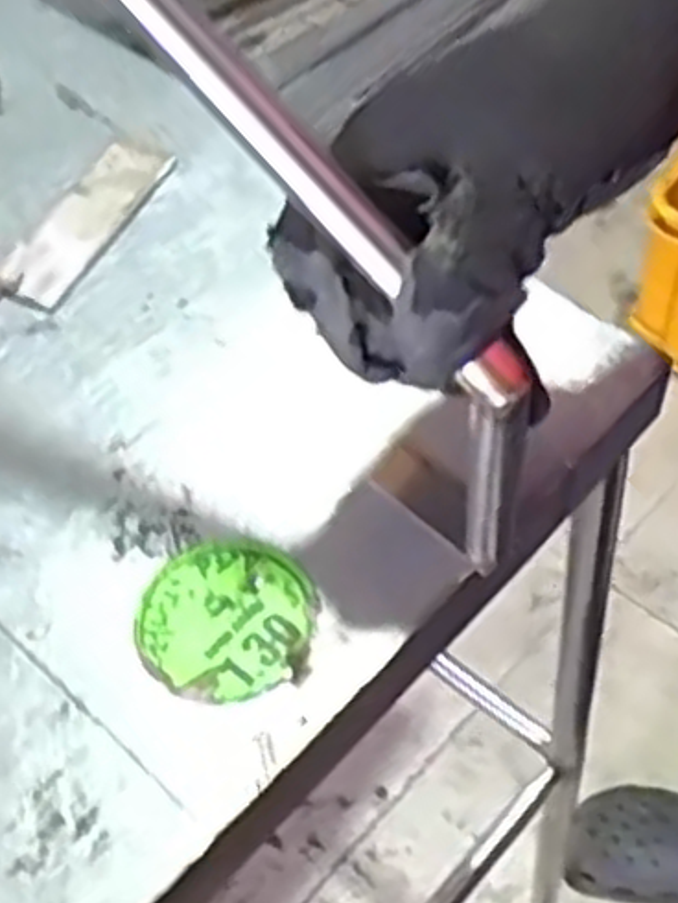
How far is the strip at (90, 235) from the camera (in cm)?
56.3
